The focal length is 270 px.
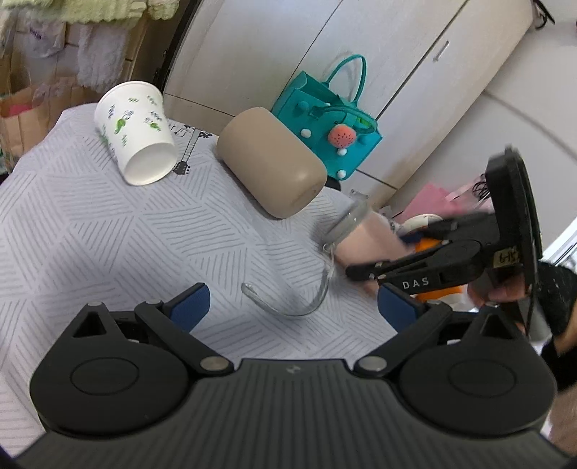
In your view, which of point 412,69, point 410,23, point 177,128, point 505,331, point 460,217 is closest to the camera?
point 505,331

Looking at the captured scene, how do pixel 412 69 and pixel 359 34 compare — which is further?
pixel 412 69

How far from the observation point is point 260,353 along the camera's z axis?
172 millimetres

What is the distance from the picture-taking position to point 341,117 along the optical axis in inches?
25.93

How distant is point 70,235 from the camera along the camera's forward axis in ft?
0.468

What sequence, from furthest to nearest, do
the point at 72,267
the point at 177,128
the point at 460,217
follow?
the point at 177,128, the point at 460,217, the point at 72,267

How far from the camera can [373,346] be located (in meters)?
0.230

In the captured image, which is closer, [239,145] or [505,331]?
[505,331]

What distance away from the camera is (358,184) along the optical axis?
112.8 centimetres

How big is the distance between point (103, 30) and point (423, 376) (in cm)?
90.3

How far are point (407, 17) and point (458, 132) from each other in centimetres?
56.6

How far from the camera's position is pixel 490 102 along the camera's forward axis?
2.686 feet

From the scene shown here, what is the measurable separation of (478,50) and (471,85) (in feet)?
0.538

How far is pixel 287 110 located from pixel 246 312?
0.576 metres

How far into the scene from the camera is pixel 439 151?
1.038 meters

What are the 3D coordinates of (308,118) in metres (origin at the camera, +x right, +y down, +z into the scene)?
(0.043, -0.267, 0.657)

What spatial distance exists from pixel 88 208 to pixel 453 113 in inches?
46.97

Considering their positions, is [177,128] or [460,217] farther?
[177,128]

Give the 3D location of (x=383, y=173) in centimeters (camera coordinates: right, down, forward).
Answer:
(39.3, -20.7, 109.4)

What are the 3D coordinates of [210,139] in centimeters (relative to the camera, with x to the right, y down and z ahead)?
(-10.0, -10.1, 30.9)

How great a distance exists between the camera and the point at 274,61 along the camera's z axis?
69.8 centimetres

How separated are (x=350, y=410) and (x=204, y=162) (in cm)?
27.4

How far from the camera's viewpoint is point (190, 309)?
0.118 meters
